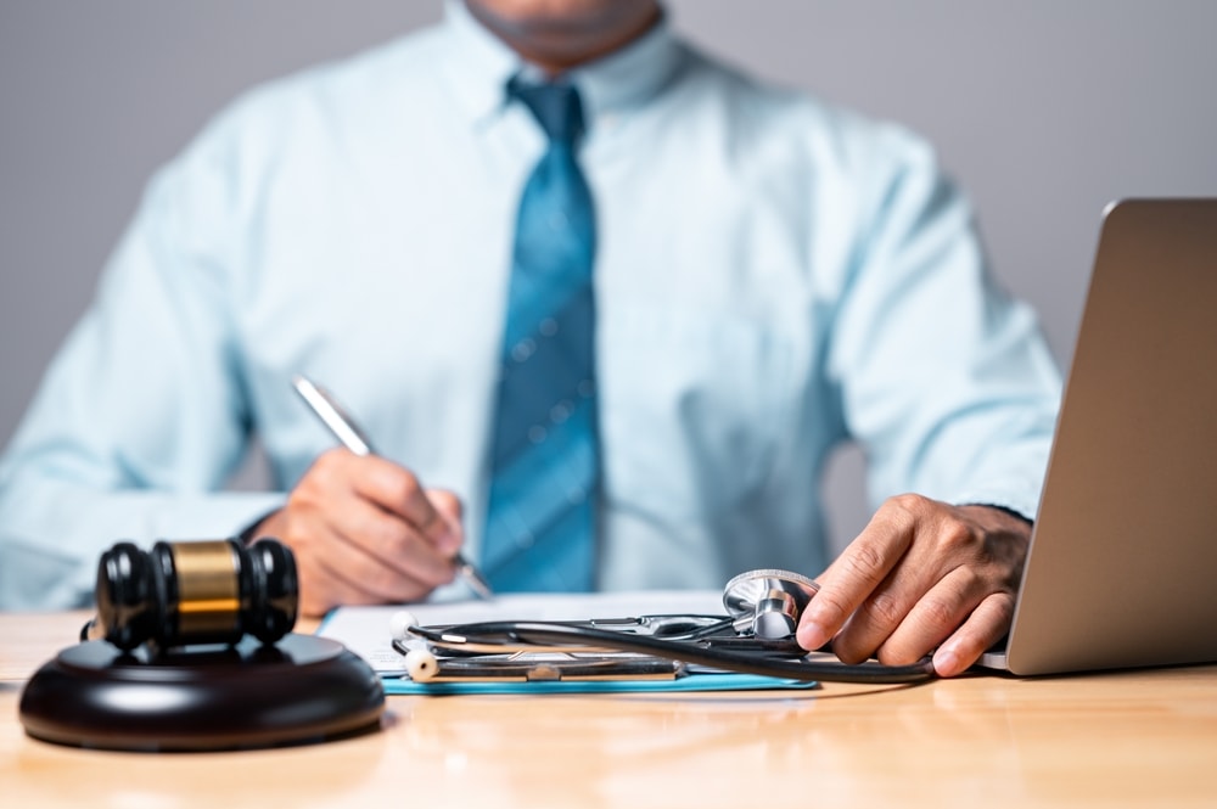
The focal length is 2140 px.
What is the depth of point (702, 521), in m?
1.462
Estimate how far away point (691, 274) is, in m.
1.476
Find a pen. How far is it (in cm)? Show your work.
Position in the image: (365, 447)
Endpoints: (297, 374), (489, 597)
Apparent size = sqrt((489 - 297)^2 + (597 - 374)^2) = 294 px
Actual size: about 14.9 cm
Distance = focal length * actual size / apparent size = 2140 * 14.9 / 294 = 108.5 cm
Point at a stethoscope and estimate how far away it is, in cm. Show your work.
Position in the image: (661, 638)
Endpoints: (394, 641), (927, 656)
Apparent size = sqrt((927 - 394)^2 + (656 - 641)^2) = 533 px
Actual size: about 19.8 cm
Distance = focal length * actual size / apparent size = 2140 * 19.8 / 533 = 79.5 cm
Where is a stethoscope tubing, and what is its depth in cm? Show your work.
Position in the image: (684, 653)
Endpoints: (410, 628), (936, 675)
Apparent size = sqrt((936 - 410)^2 + (675 - 628)^2) = 528 px
Actual size: about 18.6 cm
Distance = focal length * actual size / apparent size = 2140 * 18.6 / 528 = 75.4 cm
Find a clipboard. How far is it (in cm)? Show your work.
Position in the image: (539, 608)
Endpoints: (317, 630), (817, 685)
Apparent size = sqrt((817 - 317)^2 + (685 - 630)^2) = 503 px
Actual size: about 22.3 cm
Distance = focal length * actual size / apparent size = 2140 * 22.3 / 503 = 94.9 cm
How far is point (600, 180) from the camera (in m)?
1.490
